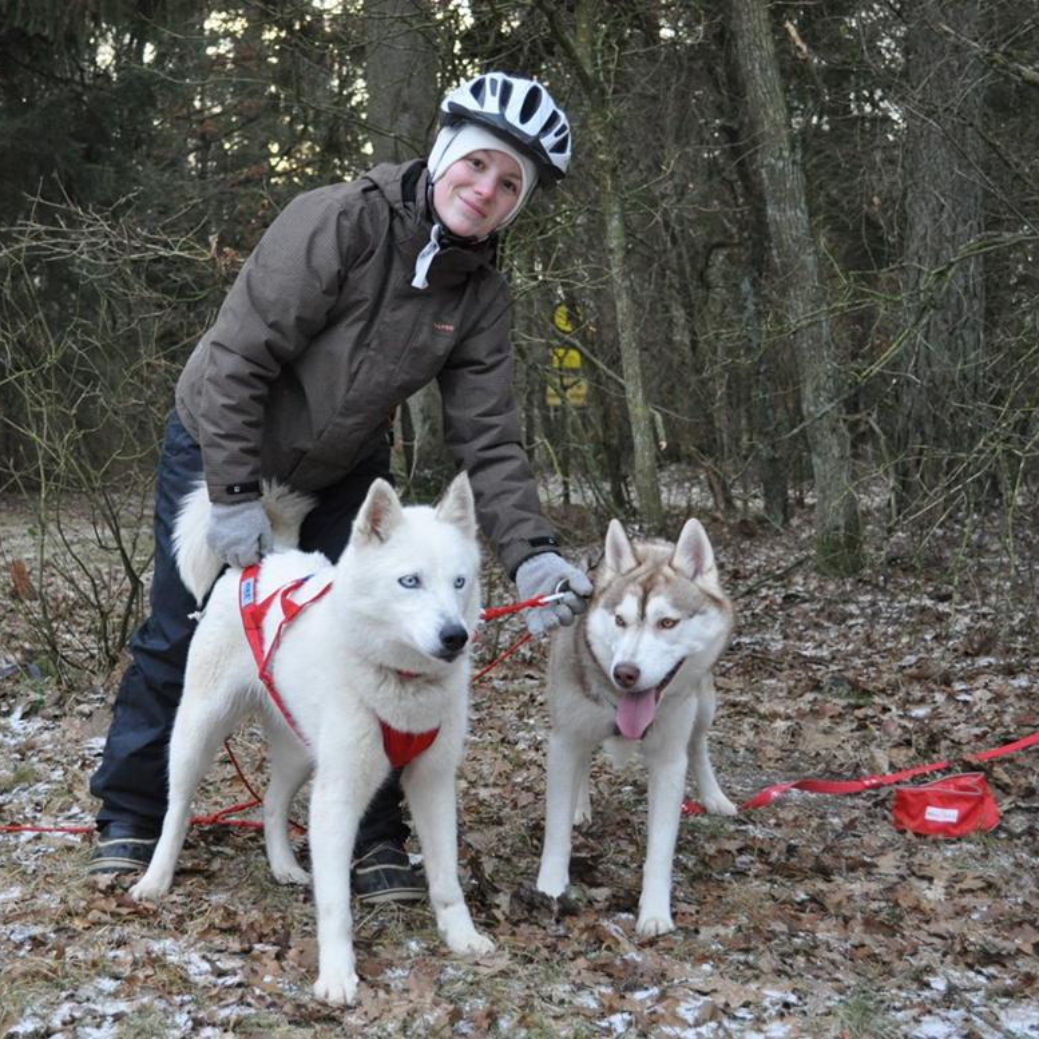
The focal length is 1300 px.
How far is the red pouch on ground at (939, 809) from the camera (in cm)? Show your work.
Edges: (893, 821), (995, 800)
True size: about 37.9 cm
Apparent size = sqrt((995 - 893)^2 + (821 - 800)^2) = 104 px
Distance = focal length * true size / apparent size = 1300 * 37.9 / 104 = 473.8 cm
